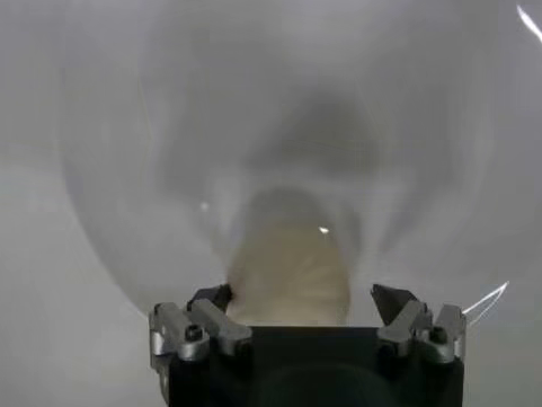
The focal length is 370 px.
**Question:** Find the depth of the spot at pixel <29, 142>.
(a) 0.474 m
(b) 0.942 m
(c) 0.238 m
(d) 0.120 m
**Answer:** (c)

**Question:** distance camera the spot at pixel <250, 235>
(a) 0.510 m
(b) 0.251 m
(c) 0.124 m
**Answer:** (b)

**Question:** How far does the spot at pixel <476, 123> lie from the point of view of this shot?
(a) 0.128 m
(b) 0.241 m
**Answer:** (b)

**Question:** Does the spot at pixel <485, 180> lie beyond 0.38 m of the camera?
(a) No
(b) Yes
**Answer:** (a)

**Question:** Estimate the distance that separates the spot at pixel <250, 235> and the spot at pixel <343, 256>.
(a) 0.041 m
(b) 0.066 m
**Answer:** (b)

